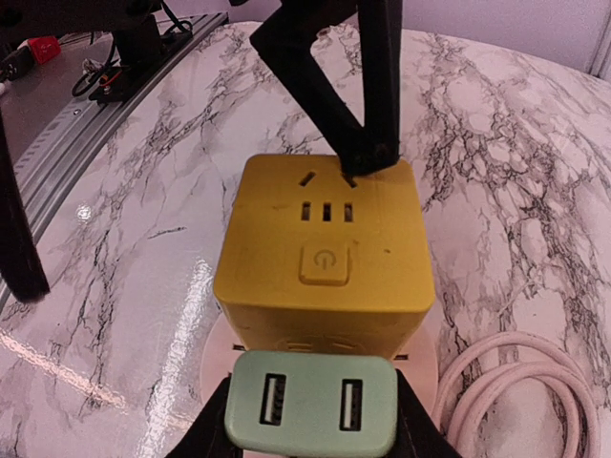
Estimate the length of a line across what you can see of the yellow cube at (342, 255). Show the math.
Actual size ≈ 5.7 cm
Edge pixels: (223, 248), (430, 261)
Size in the image = √((430 - 223)² + (261 - 248)²) = 207 px
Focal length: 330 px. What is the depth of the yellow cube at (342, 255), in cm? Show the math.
Depth = focal length · actual size / size in the image = 330 · 5.7 / 207 = 9.1 cm
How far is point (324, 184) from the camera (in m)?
0.106
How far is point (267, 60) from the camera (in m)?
0.116
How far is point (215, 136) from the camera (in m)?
0.270
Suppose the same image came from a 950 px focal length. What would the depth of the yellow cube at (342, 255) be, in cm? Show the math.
Depth = focal length · actual size / size in the image = 950 · 5.7 / 207 = 26.2 cm
